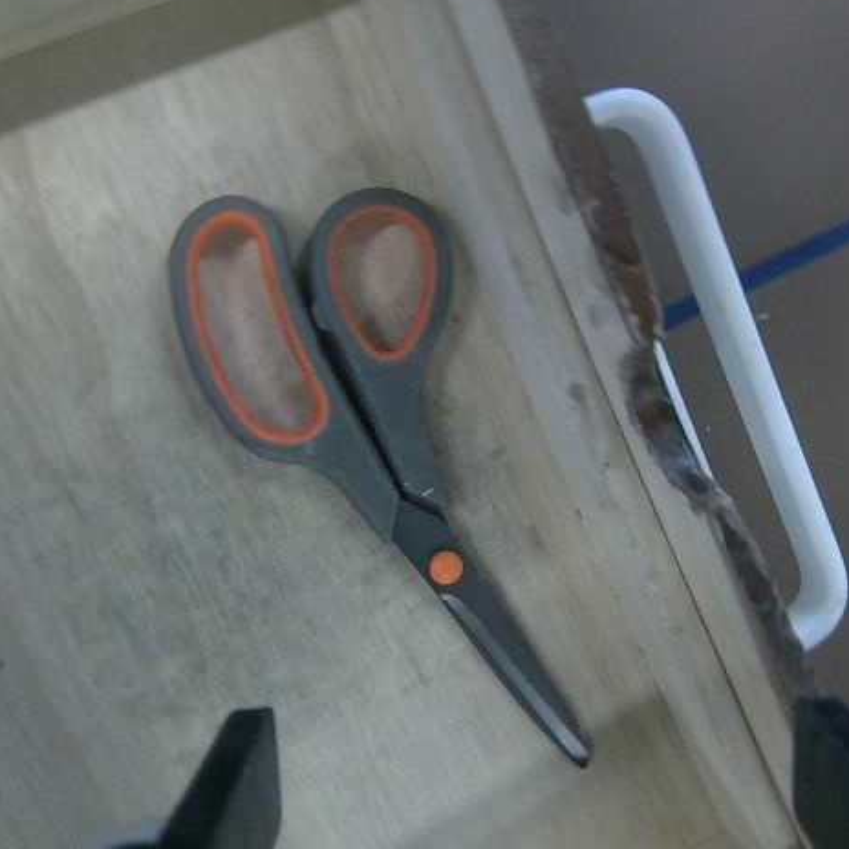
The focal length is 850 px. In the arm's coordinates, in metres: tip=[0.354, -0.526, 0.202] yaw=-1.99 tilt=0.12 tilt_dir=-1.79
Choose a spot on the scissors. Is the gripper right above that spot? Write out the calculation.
Scissors: pixel (359, 432)
Spot straight below the gripper: (474, 582)
Gap right in the picture ≈ -0.032 m
Gap up in the picture ≈ 0.047 m
Picture right, in the arm's axes = (cos(yaw), sin(yaw)) = (cos(-1.99), sin(-1.99)) = (-0.407, -0.913)
Picture up, in the arm's axes = (-sin(yaw), cos(yaw)) = (0.913, -0.407)
Move = gap right · picture right + gap up · picture up = -0.032 · (-0.407, -0.913) + 0.047 · (0.913, -0.407) = (0.056, 0.010) m
Target = tip + move = (0.354, -0.526) + (0.056, 0.010) = (0.410, -0.516) m
Distance to move = √(0.056² + 0.010²) = 0.057 m
Lined up (within 0.02 m)? 0.057 ≥ 0.02, so no
